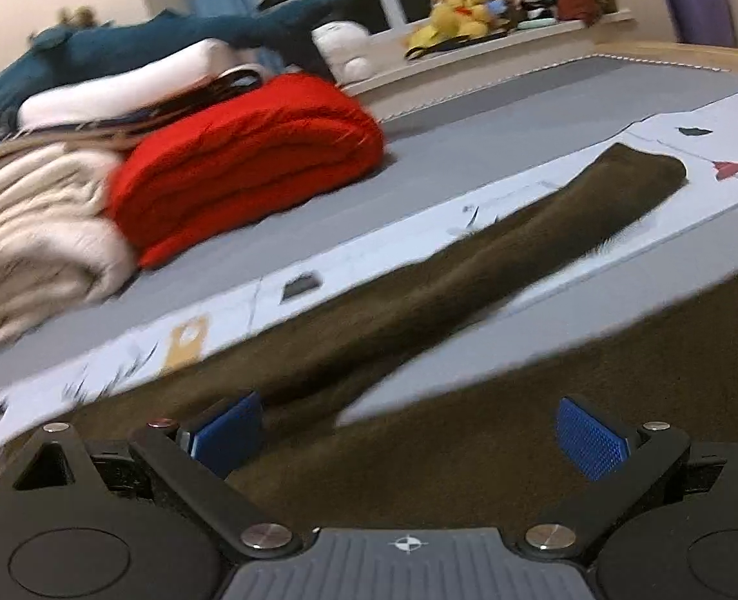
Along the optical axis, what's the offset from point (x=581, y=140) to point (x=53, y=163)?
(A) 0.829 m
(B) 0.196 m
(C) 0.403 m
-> (B) 0.196 m
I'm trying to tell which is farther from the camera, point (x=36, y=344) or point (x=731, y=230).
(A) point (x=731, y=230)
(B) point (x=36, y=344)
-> (B) point (x=36, y=344)
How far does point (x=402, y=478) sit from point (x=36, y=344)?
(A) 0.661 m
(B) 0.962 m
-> (B) 0.962 m
